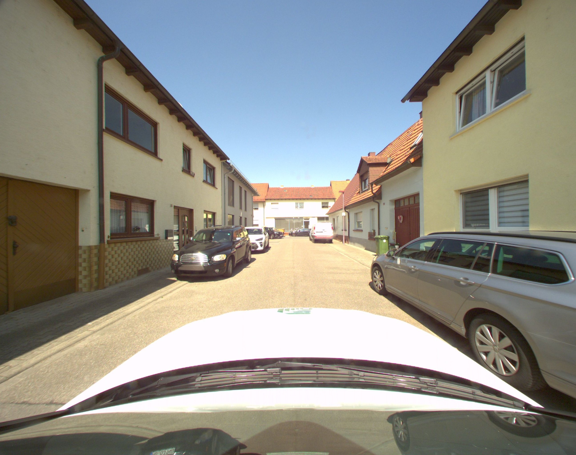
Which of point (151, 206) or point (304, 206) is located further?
point (304, 206)

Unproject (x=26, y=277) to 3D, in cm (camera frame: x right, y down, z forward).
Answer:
(-520, 100, 422)

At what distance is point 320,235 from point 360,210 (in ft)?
18.0

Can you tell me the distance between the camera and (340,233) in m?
21.8

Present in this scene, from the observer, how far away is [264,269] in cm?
791

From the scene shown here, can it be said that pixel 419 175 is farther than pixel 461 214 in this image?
Yes

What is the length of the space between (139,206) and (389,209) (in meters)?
10.7

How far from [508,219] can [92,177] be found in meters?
10.1

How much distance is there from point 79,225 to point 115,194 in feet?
4.02

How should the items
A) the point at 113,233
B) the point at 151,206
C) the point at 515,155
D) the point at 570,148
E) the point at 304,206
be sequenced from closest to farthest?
the point at 570,148
the point at 515,155
the point at 113,233
the point at 151,206
the point at 304,206

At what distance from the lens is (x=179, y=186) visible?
9447 millimetres

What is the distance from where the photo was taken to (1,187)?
3877 millimetres

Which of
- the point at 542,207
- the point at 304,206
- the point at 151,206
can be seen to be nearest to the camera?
the point at 542,207

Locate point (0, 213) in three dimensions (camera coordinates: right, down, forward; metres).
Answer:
(-5.23, -0.22, 3.86)

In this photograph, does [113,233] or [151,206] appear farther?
[151,206]

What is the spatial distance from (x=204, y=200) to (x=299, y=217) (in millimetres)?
27144

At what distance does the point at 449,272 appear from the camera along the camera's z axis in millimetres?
2800

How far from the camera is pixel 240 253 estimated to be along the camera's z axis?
317 inches

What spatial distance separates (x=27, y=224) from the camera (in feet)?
14.0

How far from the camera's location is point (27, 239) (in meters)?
4.25

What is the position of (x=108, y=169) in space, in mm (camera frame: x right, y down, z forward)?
(-4938, -1511, 5802)

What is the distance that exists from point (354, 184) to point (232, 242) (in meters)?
18.5

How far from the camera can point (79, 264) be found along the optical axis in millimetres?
5246
